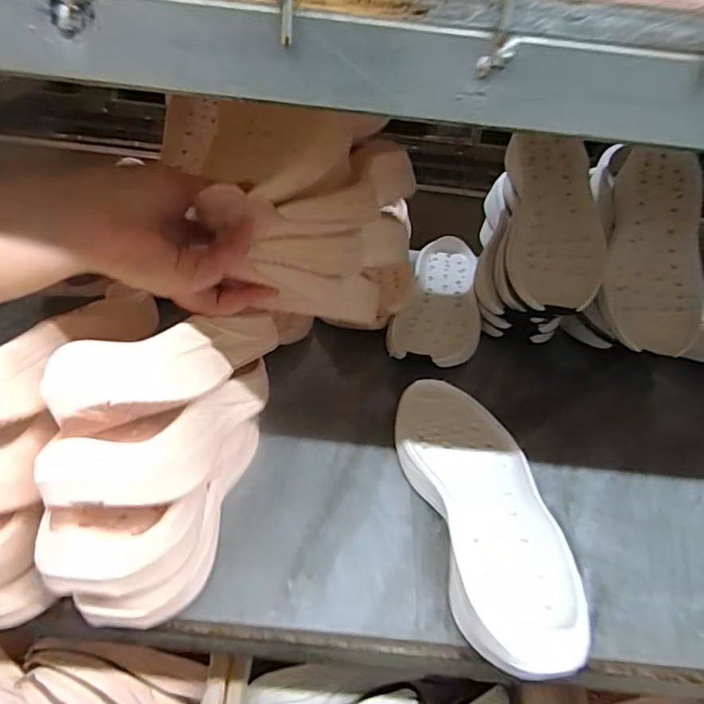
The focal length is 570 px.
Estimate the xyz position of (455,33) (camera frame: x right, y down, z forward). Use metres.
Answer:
(0.033, -0.101, 0.178)

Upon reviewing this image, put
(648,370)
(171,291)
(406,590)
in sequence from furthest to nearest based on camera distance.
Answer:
(648,370), (406,590), (171,291)

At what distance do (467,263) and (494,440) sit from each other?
339 mm

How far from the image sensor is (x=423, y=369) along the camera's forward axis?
62.7cm

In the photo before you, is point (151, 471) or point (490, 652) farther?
point (490, 652)

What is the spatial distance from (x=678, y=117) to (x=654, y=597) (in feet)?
1.281

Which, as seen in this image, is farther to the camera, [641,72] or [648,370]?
[648,370]

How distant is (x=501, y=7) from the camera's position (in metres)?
0.173

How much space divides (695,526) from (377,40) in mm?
502

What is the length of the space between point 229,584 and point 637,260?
1.813 ft

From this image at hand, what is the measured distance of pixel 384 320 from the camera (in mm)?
663

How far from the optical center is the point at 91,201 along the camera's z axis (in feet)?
0.964

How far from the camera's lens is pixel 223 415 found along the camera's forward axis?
0.401 meters

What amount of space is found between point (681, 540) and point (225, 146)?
517mm

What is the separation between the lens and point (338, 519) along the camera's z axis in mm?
477

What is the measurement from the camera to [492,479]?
0.492 metres

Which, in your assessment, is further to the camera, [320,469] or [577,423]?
[577,423]

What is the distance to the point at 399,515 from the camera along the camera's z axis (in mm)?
484

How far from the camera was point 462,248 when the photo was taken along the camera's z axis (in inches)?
32.26

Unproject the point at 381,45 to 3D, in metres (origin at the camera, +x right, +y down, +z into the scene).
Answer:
(0.010, -0.098, 0.181)

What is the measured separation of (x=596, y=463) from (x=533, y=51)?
463mm

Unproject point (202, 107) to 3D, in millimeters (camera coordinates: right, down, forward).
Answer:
(-122, -201, 464)

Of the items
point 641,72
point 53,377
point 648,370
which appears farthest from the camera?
point 648,370
